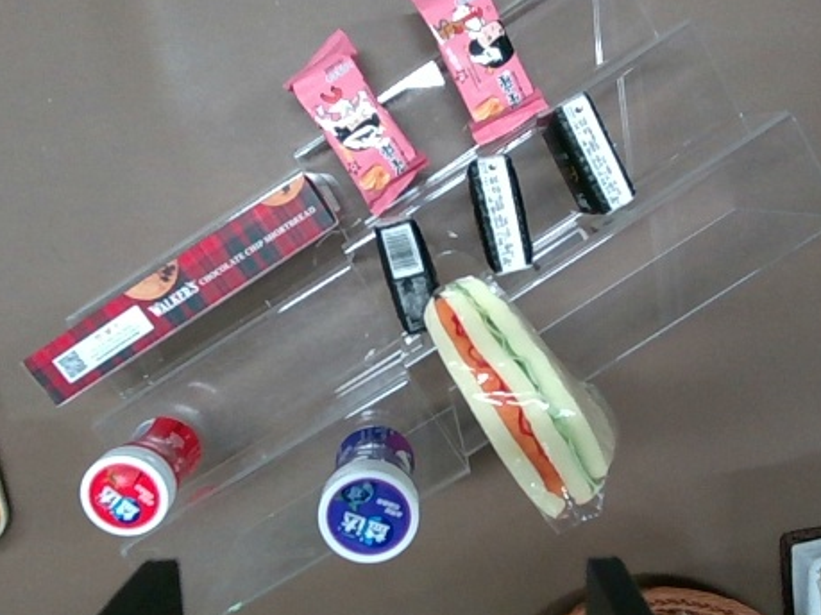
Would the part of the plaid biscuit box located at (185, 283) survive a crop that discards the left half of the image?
No
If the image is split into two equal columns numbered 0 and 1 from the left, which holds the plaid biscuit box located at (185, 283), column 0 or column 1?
Column 0
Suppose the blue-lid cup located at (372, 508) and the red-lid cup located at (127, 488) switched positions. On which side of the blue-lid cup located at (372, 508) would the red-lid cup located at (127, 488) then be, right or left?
Right
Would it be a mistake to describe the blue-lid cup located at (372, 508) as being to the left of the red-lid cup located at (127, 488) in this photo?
Yes
